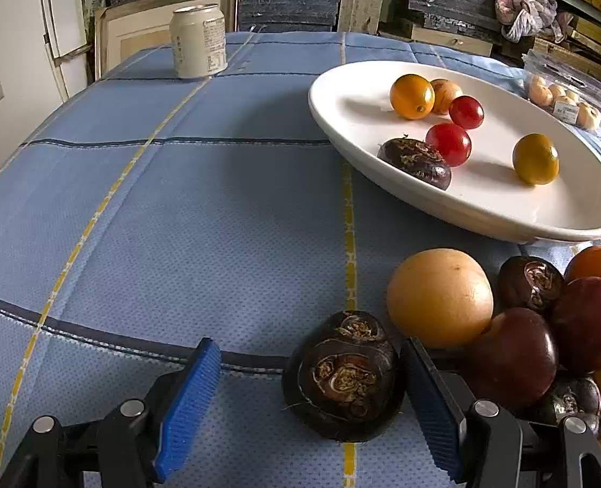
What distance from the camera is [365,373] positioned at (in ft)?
0.314

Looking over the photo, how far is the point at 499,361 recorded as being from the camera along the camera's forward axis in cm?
9.4

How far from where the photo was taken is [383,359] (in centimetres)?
10.0

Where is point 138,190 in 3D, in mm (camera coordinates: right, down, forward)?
(-106, -36, 196)

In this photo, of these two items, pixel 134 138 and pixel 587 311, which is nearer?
pixel 587 311

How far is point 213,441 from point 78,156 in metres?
0.247

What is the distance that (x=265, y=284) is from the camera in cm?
14.9

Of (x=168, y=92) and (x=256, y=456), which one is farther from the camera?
(x=168, y=92)

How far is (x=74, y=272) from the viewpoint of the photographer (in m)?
0.151

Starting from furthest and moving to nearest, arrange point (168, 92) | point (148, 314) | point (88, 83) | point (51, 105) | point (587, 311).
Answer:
point (88, 83)
point (51, 105)
point (168, 92)
point (148, 314)
point (587, 311)

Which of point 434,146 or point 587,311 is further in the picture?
point 434,146

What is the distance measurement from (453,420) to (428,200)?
0.102 meters

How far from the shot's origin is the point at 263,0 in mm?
1016

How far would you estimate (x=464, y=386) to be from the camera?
0.077 m

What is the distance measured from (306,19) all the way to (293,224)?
49.19 inches

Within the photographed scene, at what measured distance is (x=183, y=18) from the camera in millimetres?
282

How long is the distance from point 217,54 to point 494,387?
0.392 metres

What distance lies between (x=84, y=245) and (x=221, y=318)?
0.101 metres

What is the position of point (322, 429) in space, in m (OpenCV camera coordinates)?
(0.007, 0.059, 0.093)

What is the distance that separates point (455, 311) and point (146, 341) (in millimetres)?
126

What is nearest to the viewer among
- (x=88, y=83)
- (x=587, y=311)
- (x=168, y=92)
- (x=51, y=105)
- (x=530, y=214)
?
(x=587, y=311)

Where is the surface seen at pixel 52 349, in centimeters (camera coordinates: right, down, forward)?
(-12.0, 4.9, 11.9)

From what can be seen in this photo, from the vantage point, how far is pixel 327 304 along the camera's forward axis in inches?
5.58
